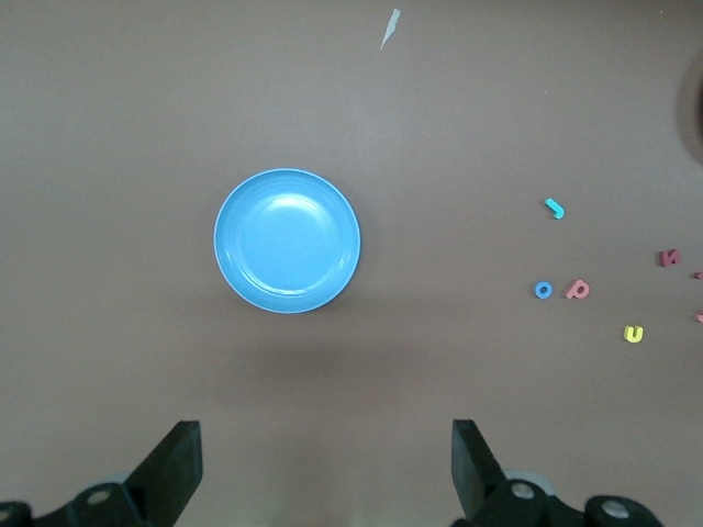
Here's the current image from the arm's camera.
The spot at [218, 403] lies at roughly 0.639 m from the camera.
In the real scene, the spot at [270, 511] and the spot at [648, 71] are separated by 0.850 m, point to point.
The estimated depth of the spot at [454, 288] from the camera is 0.620 m.
The camera's distance to the spot at [270, 511] comes out to 0.672 m.
